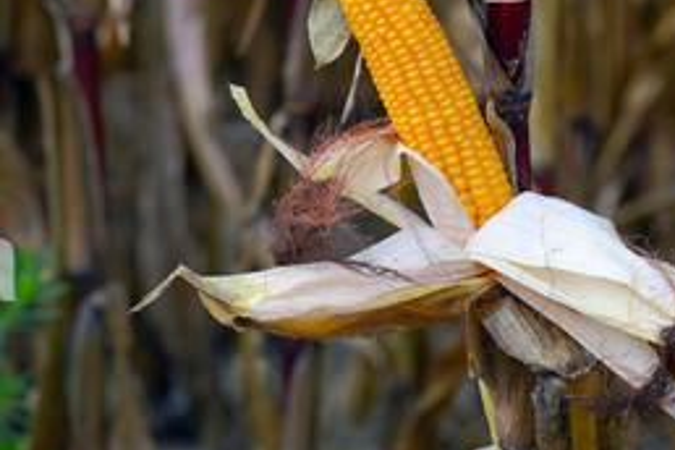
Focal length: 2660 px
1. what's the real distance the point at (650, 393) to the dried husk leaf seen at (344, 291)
0.5 ft.
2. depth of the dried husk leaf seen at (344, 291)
4.1 ft.
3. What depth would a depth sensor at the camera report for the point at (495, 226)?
4.0 ft.
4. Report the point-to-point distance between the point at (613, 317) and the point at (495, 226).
0.2 ft.
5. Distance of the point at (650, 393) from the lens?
4.0 ft.
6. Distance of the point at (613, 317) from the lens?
4.0 ft.
